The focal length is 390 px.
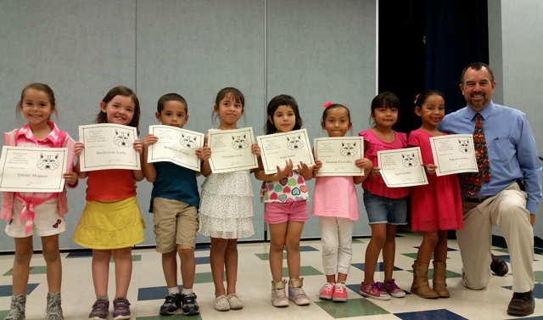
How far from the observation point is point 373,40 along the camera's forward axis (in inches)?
173

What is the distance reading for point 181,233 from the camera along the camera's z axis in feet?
6.52

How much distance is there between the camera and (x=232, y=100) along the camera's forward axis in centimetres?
211

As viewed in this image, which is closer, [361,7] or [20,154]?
[20,154]

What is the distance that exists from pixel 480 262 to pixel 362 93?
2409 mm

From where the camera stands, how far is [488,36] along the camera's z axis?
434 cm

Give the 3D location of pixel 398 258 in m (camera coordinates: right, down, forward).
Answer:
(1.11, 0.86, 3.43)

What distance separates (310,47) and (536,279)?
291 cm

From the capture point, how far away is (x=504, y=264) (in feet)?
9.36

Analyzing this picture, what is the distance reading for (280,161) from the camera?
2111 millimetres

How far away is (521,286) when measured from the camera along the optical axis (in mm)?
2010

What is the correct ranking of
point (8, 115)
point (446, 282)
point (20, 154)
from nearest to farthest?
point (20, 154) < point (446, 282) < point (8, 115)

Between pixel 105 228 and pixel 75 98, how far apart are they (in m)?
2.28

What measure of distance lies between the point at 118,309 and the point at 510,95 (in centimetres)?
388

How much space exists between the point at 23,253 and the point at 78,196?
77.7 inches

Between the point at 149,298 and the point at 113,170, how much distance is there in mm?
809

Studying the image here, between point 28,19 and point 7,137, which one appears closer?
point 7,137

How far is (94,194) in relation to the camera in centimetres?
192

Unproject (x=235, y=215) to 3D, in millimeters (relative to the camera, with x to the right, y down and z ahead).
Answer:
(-185, 283, 2020)

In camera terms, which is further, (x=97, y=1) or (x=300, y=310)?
(x=97, y=1)

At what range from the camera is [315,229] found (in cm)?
429

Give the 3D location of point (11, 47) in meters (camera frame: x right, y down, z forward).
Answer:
(-2.37, -1.03, 3.60)

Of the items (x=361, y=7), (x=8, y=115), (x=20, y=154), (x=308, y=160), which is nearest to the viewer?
(x=20, y=154)
